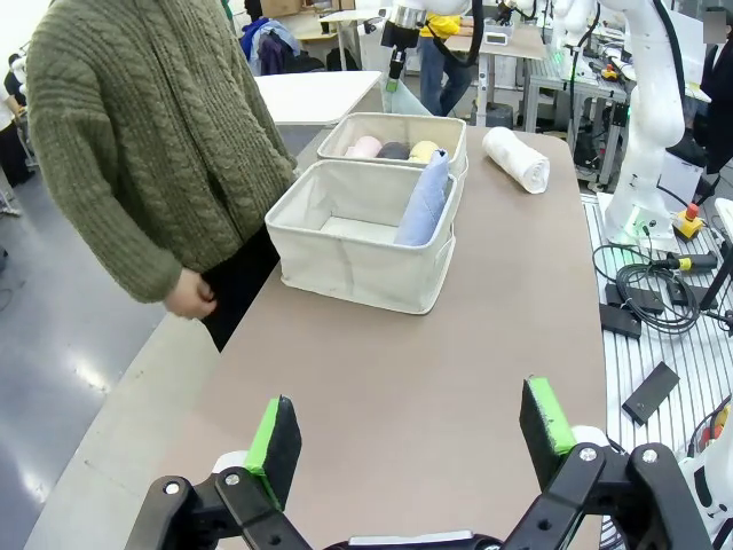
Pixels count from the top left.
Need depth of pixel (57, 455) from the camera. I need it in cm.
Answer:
137.2
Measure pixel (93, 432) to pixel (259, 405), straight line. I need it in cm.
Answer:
142.5
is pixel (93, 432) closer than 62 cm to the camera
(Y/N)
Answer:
N
